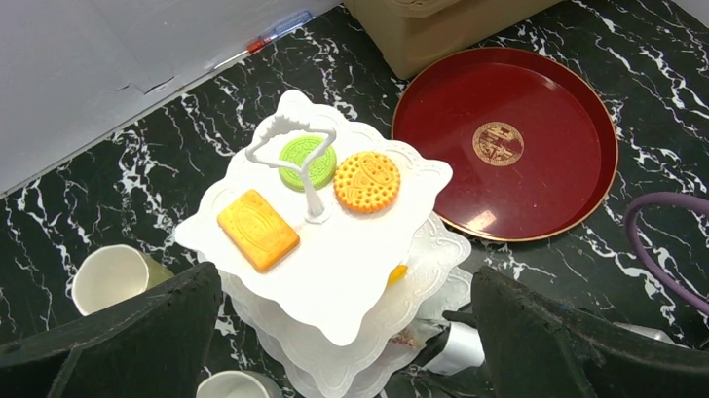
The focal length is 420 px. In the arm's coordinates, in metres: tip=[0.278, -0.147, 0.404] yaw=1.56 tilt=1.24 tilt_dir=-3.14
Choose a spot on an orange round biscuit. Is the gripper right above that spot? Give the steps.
Orange round biscuit: at (368, 176)
Going straight down, the gripper lands at: (353, 316)
Error right in the image ≈ 0.010 m
Error up in the image ≈ 0.097 m
Image right, in the arm's axes = (cos(yaw), sin(yaw)) = (cos(1.56), sin(1.56)) = (0.011, 1.000)
Image up, in the arm's axes = (-sin(yaw), cos(yaw)) = (-1.000, 0.011)
Move = error right · image right + error up · image up = 0.010 · (0.011, 1.000) + 0.097 · (-1.000, 0.011) = (-0.097, 0.011) m
Goal = tip + move = (0.278, -0.147) + (-0.097, 0.011) = (0.181, -0.136) m
Distance to move = √((-0.097)² + 0.011²) = 0.098 m
Lined up (within 0.02 m)? 0.098 ≥ 0.02, so no
